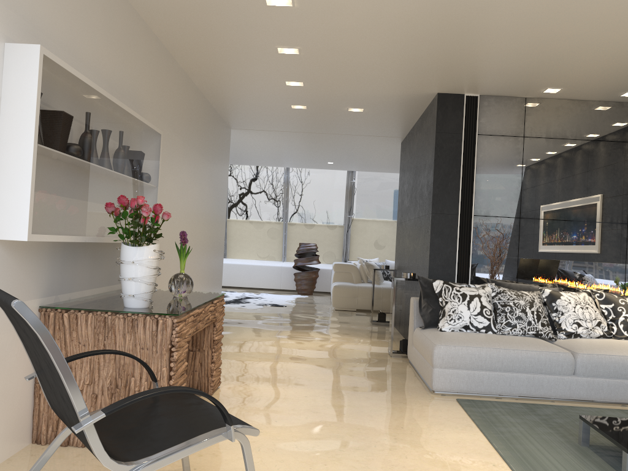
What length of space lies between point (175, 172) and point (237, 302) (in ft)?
17.1

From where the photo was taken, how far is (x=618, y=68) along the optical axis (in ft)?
16.0

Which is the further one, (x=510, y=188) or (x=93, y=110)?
(x=510, y=188)

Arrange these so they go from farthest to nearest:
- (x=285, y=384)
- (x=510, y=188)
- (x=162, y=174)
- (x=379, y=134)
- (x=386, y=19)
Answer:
1. (x=379, y=134)
2. (x=510, y=188)
3. (x=162, y=174)
4. (x=285, y=384)
5. (x=386, y=19)

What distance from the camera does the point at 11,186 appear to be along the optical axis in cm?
254

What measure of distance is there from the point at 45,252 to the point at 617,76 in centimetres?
503

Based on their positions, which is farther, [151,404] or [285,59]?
[285,59]

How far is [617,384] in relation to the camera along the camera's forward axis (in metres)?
4.42

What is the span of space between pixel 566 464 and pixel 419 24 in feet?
10.4

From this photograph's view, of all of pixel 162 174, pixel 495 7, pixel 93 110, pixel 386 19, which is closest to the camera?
pixel 93 110

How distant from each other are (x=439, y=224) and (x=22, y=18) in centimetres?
433

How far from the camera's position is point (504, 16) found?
12.9 feet

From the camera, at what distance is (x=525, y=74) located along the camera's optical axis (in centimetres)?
515

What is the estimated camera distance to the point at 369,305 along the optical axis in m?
10.0

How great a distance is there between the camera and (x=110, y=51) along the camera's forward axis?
12.3ft

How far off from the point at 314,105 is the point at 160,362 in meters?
4.47

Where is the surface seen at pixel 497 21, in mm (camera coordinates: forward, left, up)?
(4018, -1357, 1584)

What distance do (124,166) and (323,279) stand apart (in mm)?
10012

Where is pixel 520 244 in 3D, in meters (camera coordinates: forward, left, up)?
(5.84, -2.22, -0.10)

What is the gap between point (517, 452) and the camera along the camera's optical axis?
10.6 ft

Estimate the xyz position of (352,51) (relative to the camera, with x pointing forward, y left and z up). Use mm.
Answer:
(4795, -338, 1625)

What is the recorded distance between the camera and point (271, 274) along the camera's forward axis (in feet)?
44.2

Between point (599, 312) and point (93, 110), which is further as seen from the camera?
point (599, 312)
